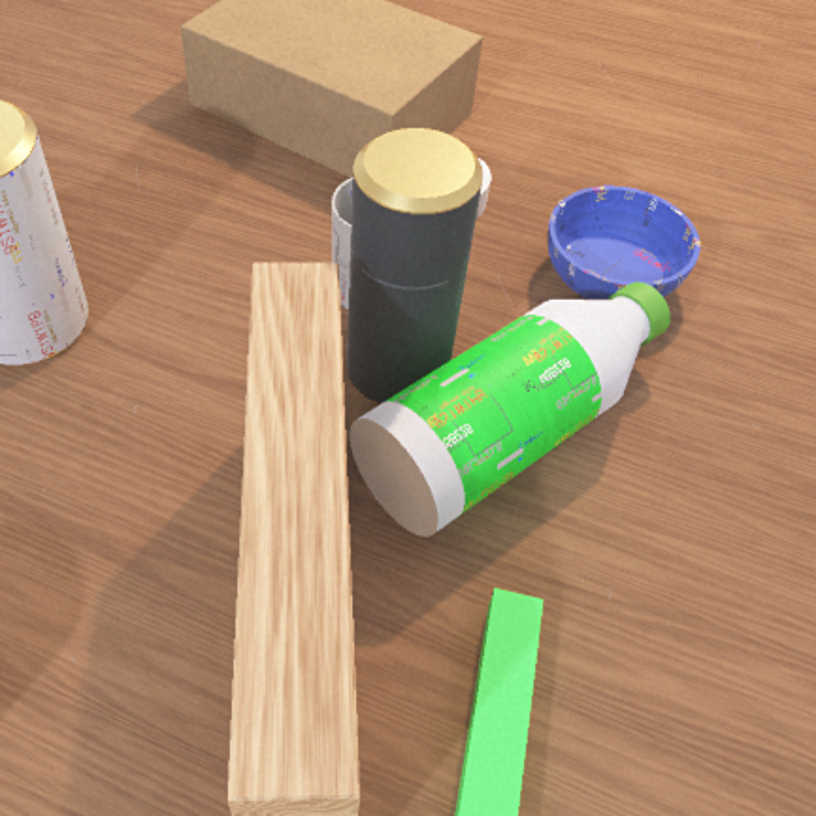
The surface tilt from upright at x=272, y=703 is 90 deg.
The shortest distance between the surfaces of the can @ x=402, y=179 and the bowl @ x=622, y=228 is 7.6cm.
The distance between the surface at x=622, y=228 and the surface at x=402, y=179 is 21.8cm.
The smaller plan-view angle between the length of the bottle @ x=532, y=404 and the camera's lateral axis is 41 deg.
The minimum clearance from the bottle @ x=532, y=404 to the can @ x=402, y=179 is 0.6cm.
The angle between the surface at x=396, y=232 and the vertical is 0 deg.
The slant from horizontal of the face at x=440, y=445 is 24 deg.
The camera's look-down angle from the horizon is 52 deg.
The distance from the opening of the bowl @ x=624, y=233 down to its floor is 2.6cm.
